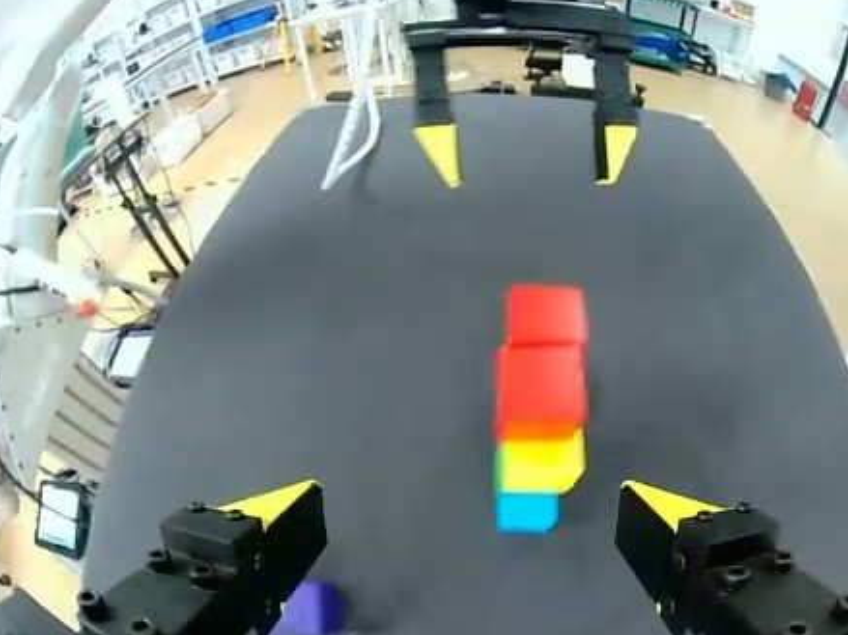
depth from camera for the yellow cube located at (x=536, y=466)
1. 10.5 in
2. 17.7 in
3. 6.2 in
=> 3.
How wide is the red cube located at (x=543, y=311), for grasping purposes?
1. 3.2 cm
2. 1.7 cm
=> 1.
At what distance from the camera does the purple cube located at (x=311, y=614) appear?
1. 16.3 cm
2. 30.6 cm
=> 1.
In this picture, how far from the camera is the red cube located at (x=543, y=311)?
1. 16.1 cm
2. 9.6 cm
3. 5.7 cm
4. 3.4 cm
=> 1.
